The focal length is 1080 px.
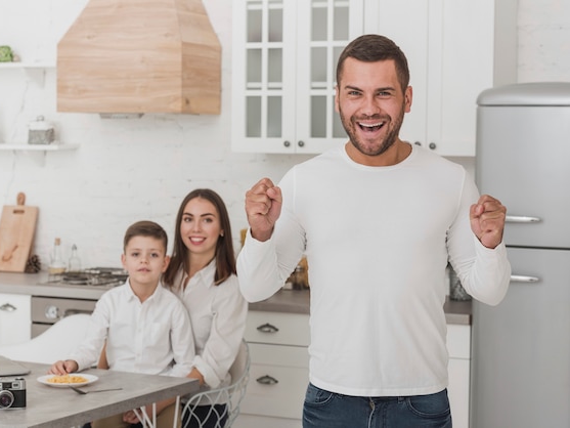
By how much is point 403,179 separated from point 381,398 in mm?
490

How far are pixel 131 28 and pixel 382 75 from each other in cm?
270

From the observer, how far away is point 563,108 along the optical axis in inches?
157

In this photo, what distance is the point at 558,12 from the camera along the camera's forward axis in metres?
4.61

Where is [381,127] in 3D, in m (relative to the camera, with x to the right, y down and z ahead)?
(0.21, -0.19, 2.36)

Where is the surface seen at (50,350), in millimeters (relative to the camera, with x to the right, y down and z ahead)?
(-871, 508, 3995)

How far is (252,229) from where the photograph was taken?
7.63 feet

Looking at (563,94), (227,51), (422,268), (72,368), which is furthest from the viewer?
(227,51)

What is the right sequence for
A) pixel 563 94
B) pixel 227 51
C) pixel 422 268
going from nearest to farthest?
pixel 422 268, pixel 563 94, pixel 227 51

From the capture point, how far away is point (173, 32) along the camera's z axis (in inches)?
188

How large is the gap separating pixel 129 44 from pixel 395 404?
288 centimetres

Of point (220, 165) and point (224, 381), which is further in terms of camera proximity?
point (220, 165)

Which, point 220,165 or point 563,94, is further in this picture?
point 220,165

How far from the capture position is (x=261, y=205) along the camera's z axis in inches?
89.9

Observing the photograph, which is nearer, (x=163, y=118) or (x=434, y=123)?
(x=434, y=123)

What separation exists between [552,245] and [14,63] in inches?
111

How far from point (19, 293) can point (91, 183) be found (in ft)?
2.64

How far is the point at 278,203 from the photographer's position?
2318 millimetres

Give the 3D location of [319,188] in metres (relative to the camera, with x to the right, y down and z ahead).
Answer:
(0.08, -0.06, 2.44)

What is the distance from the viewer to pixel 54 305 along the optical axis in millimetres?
4771

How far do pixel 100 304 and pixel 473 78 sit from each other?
1.74 m

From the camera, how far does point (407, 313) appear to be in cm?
236

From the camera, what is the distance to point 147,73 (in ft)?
15.8
